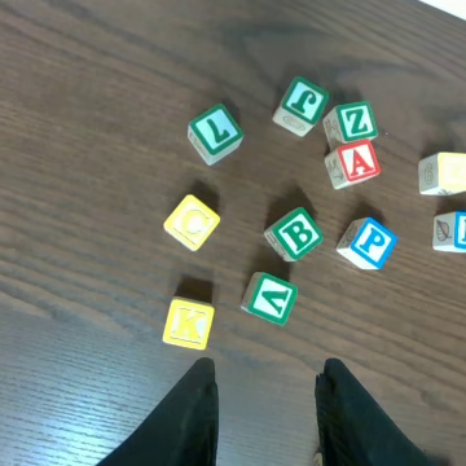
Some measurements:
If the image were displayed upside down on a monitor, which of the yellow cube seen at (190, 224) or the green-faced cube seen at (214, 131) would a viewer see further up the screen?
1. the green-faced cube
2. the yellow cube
2
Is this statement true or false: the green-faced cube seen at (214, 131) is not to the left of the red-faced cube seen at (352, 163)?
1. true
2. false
2
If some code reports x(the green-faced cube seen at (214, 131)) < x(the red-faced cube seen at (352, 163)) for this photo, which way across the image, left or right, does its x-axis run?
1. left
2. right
2
